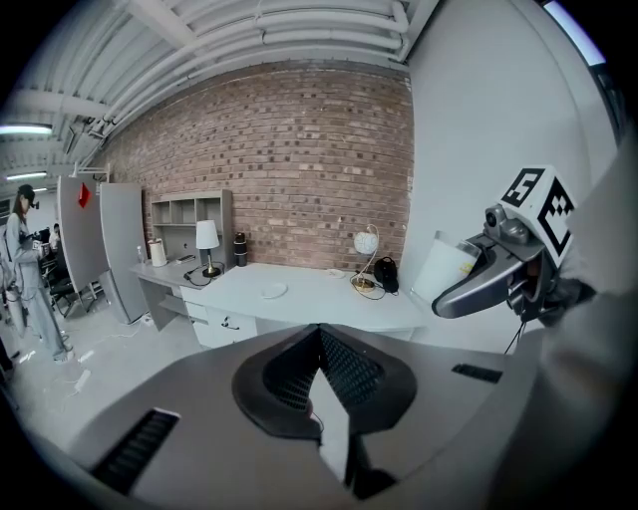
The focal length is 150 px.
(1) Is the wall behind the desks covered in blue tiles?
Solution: No, it's brown brick.
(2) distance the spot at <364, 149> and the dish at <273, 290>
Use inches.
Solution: 43.2 inches
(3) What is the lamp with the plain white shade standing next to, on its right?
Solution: The lamp is standing next to a tall black bottle.
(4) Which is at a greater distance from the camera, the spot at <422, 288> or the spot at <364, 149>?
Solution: the spot at <364, 149>
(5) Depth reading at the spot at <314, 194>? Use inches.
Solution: 39.9 inches
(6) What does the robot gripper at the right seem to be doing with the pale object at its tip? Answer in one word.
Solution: Holding
